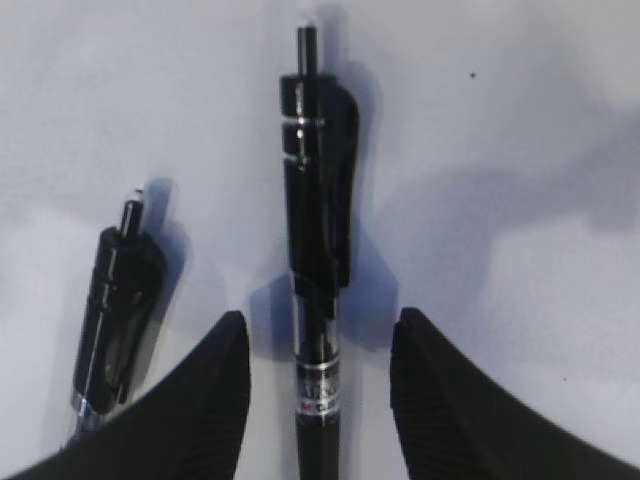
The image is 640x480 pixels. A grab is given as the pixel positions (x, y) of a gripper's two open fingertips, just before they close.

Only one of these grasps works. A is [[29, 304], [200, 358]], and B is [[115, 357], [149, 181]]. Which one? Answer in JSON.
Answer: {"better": "A", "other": "finger_hits_object"}

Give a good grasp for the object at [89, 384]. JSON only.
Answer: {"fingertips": [[44, 306], [192, 347]]}

